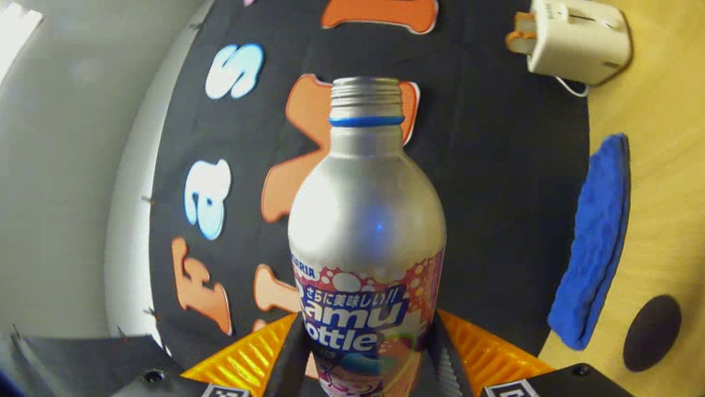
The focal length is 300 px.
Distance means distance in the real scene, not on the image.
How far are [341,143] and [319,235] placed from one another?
36mm

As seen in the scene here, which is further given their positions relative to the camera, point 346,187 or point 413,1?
point 413,1

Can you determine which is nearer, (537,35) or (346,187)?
(346,187)

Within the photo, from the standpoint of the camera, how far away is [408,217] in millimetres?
92

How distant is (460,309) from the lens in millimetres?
442

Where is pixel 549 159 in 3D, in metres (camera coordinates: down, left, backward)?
(-0.076, -0.351, -0.435)

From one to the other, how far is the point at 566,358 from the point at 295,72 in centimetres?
85.2

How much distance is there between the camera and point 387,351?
0.10 m

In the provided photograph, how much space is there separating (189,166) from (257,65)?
1.290 ft

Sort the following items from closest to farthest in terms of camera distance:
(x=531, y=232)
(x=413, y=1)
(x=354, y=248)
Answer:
(x=354, y=248)
(x=531, y=232)
(x=413, y=1)

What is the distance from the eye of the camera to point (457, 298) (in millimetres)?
448

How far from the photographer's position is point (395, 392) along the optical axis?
0.12 meters

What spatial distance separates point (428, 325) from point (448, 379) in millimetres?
32

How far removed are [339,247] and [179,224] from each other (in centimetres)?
89.2

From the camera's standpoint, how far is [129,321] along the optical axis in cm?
105.6

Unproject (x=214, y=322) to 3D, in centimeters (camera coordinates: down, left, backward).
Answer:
(39.9, 39.2, -69.9)

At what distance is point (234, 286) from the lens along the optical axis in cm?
65.6

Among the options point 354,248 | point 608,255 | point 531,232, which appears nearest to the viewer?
point 354,248

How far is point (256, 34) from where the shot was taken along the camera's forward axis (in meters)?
0.74

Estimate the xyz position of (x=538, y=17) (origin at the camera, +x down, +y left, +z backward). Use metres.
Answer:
(-0.300, -0.273, -0.287)

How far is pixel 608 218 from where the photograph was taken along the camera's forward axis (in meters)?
0.27

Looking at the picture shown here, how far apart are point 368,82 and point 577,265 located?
39.6cm

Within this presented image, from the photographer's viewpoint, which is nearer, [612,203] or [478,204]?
[612,203]
